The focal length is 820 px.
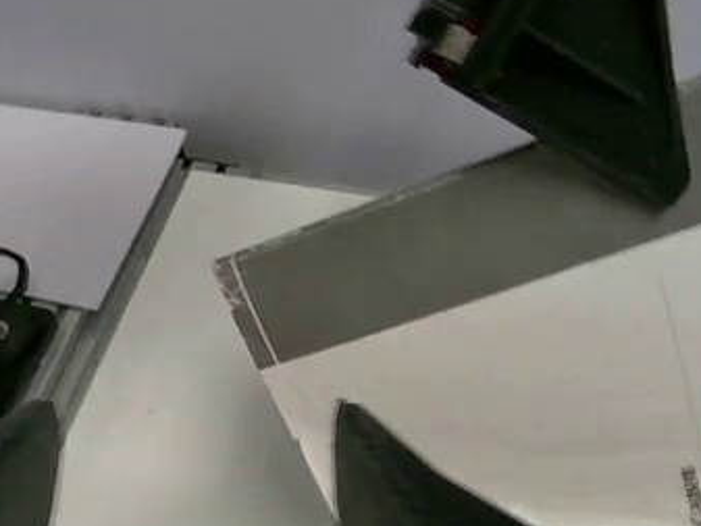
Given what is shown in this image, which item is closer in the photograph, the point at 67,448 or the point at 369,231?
the point at 369,231

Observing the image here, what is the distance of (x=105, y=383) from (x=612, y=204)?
14.23 inches

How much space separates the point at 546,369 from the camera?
28.7cm

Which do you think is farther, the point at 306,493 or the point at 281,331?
the point at 306,493

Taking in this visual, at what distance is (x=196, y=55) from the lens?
24.43 inches

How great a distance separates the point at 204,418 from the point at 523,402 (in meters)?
0.268

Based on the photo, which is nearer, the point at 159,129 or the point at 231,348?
the point at 231,348

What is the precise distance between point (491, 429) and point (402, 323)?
0.052 m

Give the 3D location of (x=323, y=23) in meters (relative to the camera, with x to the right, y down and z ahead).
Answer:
(-0.021, -0.164, 0.580)

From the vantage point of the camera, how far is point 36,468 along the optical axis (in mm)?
122

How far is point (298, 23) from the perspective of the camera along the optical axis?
584 millimetres

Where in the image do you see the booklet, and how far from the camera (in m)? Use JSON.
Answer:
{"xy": [608, 339], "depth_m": 0.285}

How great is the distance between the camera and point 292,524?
1.516 feet

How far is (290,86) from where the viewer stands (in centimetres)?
62.5

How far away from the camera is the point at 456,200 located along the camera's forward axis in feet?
0.906

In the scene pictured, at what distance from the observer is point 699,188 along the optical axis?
274 mm

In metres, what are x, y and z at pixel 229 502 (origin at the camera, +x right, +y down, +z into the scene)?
(-0.071, 0.142, 0.470)

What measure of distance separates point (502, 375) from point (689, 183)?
0.273 ft
